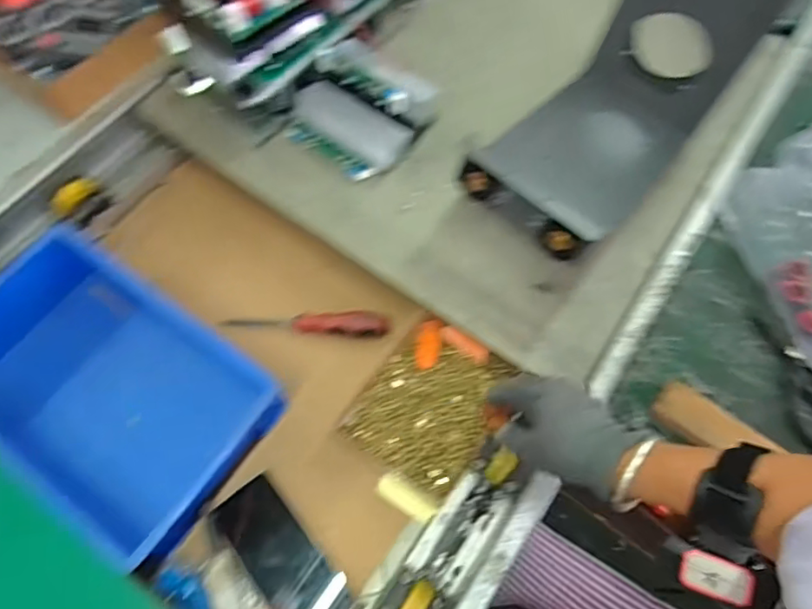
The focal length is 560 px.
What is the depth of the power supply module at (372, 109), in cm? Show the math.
Opposite edges: (304, 72), (412, 144)
Physical size ≈ 14.6 cm
Size in the image = √((412 - 304)² + (144 - 72)²) = 130 px
Distance from the camera = focal length · physical size / size in the image = 560 · 14.6 / 130 = 62.9 cm
